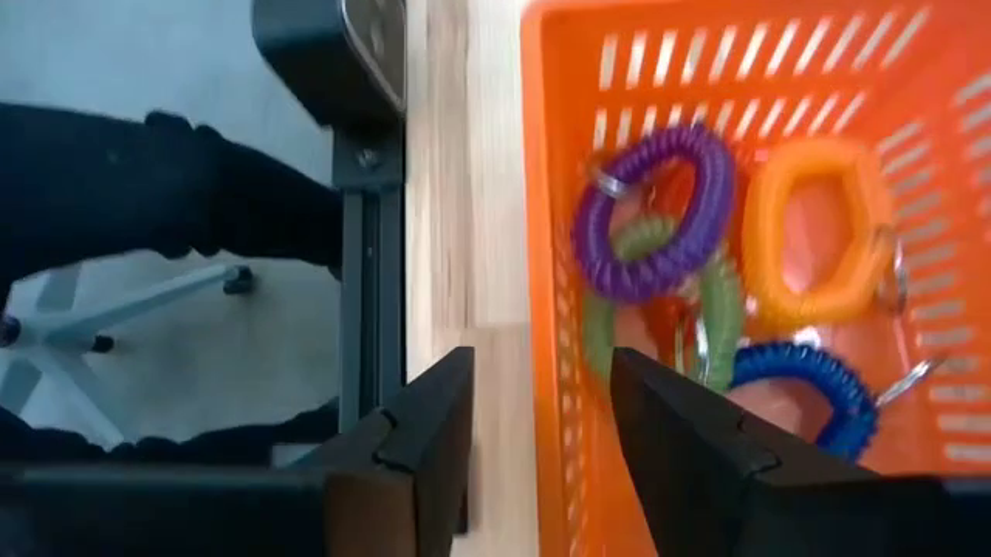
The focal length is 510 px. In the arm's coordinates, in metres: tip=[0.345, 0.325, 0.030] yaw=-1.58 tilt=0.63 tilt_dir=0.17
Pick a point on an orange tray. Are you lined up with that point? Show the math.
Orange tray: at (552, 232)
Spot straight below the gripper: (544, 366)
Error right in the image ≈ 0.003 m
Error up in the image ≈ 0.025 m
Image right, in the arm's axes = (cos(yaw), sin(yaw)) = (cos(-1.58), sin(-1.58)) = (-0.009, -1.000)
Image up, in the arm's axes = (-sin(yaw), cos(yaw)) = (1.000, -0.009)
Move = error right × image right + error up × image up = 0.003 × (-0.009, -1.000) + 0.025 × (1.000, -0.009) = (0.025, -0.003) m
Target = tip + move = (0.345, 0.325) + (0.025, -0.003) = (0.370, 0.322) m
Distance to move = √(0.025² + (-0.003)²) = 0.025 m
Lined up (within 0.02 m)? 0.025 ≥ 0.02, so no
